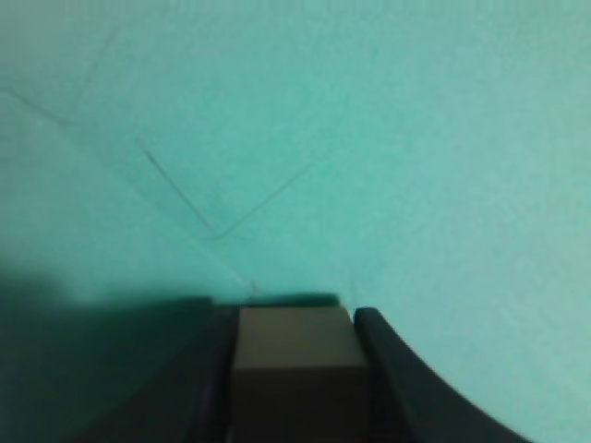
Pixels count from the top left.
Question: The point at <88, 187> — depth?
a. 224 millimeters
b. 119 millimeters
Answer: b

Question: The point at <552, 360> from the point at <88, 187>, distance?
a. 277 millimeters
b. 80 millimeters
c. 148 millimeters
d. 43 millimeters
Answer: c

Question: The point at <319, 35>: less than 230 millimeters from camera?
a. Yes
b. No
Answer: a

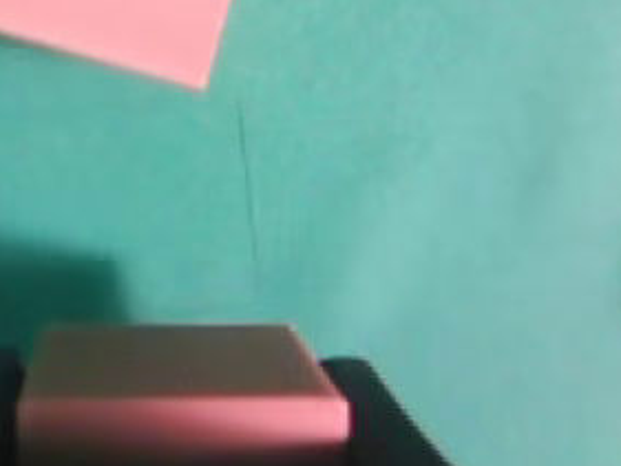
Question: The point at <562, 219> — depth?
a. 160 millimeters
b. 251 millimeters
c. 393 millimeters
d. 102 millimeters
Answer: a

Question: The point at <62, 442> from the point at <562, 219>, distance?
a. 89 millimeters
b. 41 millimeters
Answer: a

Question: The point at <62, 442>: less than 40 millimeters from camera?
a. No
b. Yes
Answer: a

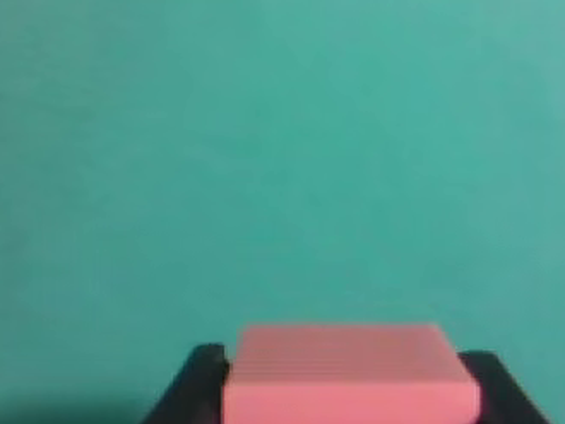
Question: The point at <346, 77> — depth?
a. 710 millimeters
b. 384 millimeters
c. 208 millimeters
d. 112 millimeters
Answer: c

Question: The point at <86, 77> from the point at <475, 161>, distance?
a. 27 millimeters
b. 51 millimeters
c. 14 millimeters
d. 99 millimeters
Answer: d

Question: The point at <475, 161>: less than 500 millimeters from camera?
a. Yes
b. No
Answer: a

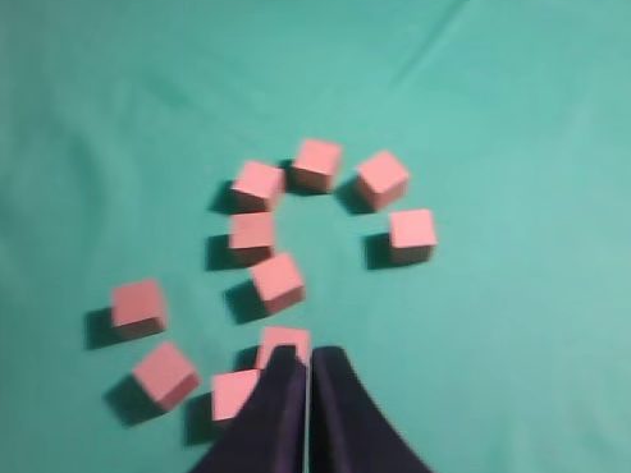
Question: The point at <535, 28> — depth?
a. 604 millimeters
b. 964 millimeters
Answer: a

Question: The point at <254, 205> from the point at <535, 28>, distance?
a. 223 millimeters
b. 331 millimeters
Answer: b

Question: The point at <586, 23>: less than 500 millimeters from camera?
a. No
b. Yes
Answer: a

